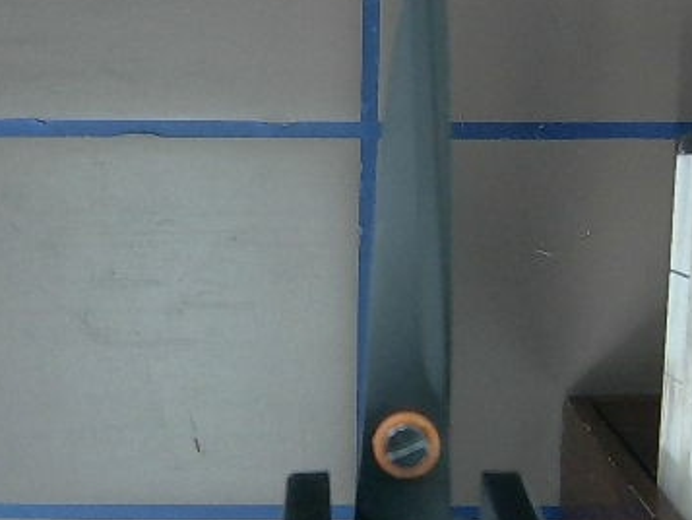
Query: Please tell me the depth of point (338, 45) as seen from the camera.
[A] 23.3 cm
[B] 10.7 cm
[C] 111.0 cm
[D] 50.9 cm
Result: [D] 50.9 cm
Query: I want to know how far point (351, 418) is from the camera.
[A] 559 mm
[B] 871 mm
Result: [A] 559 mm
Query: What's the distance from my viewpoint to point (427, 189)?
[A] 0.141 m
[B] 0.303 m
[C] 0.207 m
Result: [A] 0.141 m
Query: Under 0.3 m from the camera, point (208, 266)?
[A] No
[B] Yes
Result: [A] No
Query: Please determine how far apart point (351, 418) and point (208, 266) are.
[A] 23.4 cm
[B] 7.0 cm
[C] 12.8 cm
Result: [C] 12.8 cm
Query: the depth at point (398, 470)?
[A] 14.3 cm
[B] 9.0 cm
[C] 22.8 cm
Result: [A] 14.3 cm
